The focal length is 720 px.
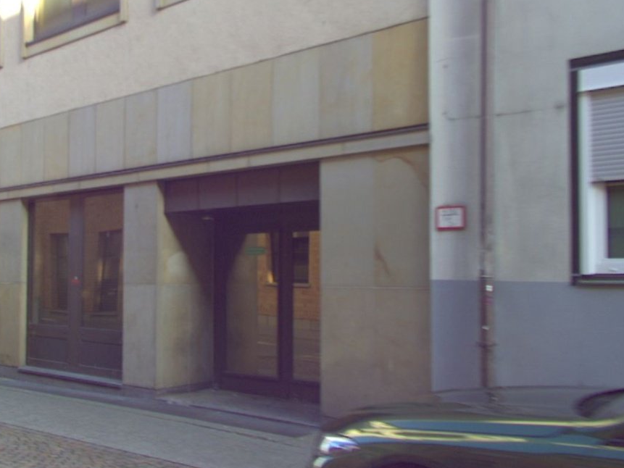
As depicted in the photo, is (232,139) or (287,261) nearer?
(232,139)

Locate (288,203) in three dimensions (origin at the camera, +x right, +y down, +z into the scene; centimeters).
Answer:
(-27, -31, 782)

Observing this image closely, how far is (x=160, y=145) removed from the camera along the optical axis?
28.8ft

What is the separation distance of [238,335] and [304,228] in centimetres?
188

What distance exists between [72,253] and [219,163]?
311cm

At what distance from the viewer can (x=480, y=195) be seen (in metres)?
6.56

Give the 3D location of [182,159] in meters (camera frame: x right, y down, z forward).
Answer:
(-1.55, -0.88, 8.59)

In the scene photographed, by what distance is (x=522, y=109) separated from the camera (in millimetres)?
6439

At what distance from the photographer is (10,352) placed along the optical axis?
10.5 m

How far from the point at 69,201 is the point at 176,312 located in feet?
8.13

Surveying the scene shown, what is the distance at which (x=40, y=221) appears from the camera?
1082 centimetres

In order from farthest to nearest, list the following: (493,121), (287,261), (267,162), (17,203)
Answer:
(17,203) > (287,261) > (267,162) > (493,121)

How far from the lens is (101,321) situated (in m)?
9.95

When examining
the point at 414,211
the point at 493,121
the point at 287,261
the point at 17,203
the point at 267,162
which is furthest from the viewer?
the point at 17,203

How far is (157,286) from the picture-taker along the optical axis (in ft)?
28.8

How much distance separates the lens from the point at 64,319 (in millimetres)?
10533

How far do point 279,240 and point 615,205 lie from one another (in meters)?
4.06

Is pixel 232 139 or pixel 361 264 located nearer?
pixel 361 264

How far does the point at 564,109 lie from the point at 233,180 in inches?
140

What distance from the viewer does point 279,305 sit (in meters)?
9.12

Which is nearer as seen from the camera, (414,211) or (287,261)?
(414,211)

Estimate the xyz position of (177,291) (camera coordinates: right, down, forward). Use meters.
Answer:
(-1.72, 0.71, 9.08)

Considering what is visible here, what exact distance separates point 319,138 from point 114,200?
378 cm
